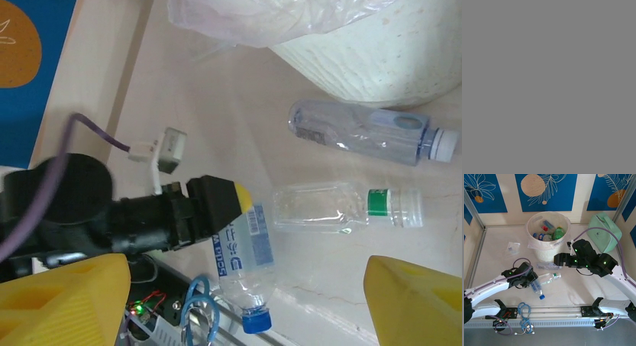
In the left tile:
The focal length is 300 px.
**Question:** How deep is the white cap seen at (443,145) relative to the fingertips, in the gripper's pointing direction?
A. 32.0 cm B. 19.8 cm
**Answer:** B

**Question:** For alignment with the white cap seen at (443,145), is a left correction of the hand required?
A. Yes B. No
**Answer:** B

